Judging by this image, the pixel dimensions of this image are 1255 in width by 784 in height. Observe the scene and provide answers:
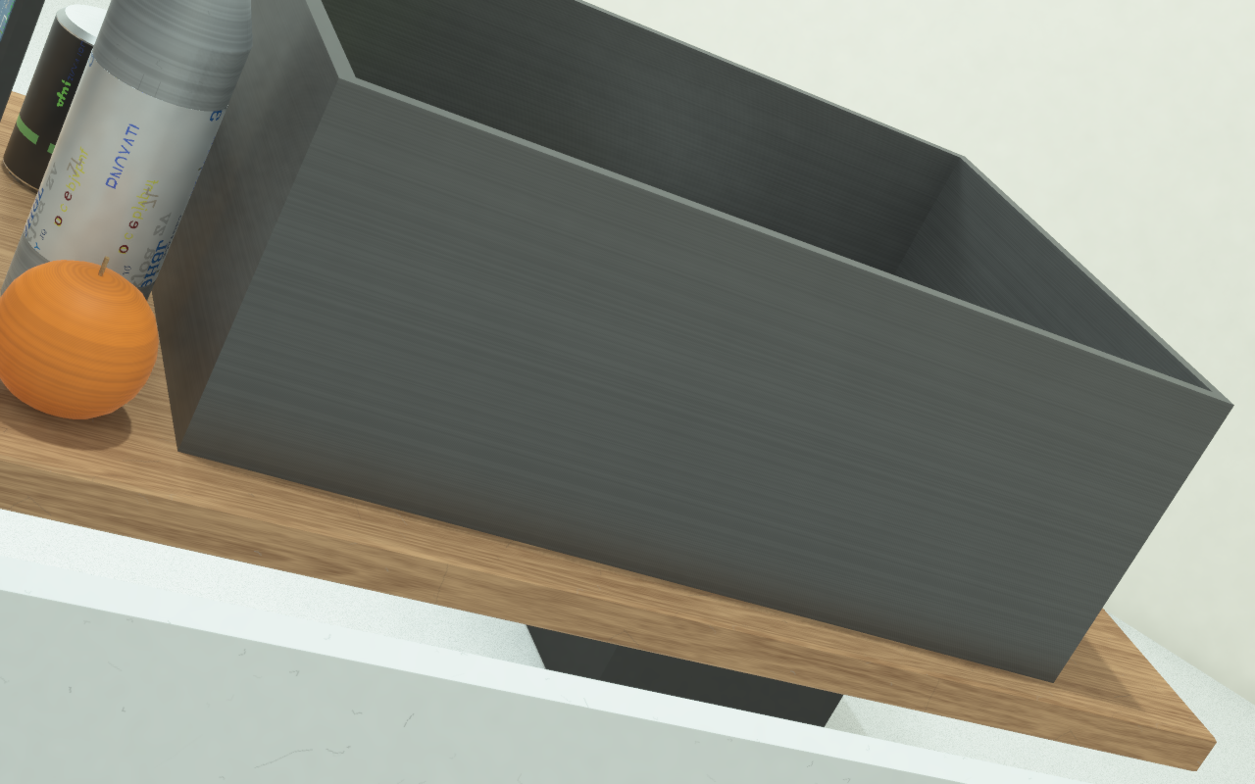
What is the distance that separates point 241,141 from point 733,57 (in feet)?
10.932

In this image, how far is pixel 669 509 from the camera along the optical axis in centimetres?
113.1

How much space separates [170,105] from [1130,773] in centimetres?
287.9

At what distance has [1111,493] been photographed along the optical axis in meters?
1.220

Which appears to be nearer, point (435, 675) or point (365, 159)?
point (435, 675)

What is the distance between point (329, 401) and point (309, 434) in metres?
0.022

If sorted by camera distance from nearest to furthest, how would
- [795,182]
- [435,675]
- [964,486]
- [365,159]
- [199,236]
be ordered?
[435,675], [365,159], [199,236], [964,486], [795,182]

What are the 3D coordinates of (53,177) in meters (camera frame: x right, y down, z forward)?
(-0.308, -0.115, 1.053)

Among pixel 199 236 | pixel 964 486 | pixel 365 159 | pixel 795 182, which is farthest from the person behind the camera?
pixel 795 182

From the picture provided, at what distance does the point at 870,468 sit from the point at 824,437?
1.60 inches

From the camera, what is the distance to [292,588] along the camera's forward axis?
109.28 inches

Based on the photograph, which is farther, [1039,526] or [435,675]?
[1039,526]

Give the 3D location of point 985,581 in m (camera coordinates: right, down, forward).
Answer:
(0.224, 0.119, 1.227)

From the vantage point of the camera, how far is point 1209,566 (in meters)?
4.111

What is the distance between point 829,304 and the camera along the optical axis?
1093 millimetres

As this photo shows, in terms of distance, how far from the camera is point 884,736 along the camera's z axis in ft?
10.545

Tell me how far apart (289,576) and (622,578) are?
1742 mm

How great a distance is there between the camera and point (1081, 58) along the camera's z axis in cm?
403.9

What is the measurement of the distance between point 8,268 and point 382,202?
268mm

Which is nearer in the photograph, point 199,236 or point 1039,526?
point 199,236

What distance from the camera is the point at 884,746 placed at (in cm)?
82.1

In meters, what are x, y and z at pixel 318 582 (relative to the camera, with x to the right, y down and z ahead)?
(-0.445, 0.274, 2.822)

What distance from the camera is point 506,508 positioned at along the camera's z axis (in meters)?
1.100
